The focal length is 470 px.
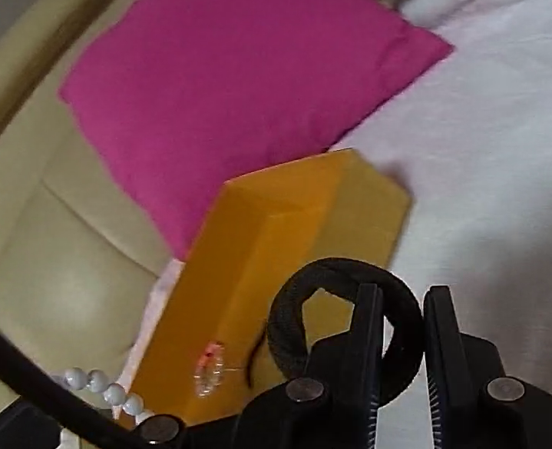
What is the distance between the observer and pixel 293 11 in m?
0.487

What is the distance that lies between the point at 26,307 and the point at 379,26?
61.2 centimetres

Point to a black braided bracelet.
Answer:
[305,309]

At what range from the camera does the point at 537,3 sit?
0.378 metres

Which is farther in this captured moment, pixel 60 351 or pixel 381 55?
pixel 60 351

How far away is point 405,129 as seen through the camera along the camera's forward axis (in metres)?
0.407

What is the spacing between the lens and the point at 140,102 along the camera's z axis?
0.520 m

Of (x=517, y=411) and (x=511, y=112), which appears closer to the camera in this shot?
(x=517, y=411)

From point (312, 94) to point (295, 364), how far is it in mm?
377

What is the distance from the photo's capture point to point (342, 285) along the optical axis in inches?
5.23

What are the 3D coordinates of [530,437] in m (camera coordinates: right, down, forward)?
(0.038, 0.035, 0.062)

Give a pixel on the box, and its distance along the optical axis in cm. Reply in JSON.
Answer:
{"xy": [267, 240], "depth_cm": 46.5}

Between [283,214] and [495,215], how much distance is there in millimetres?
236

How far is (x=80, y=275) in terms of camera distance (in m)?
0.610

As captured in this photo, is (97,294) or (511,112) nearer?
(511,112)

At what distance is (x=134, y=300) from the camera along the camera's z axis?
60.3cm

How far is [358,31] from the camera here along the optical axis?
466 mm

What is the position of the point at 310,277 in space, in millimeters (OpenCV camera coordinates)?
(10, 15, 137)

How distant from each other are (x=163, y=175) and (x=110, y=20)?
458 millimetres
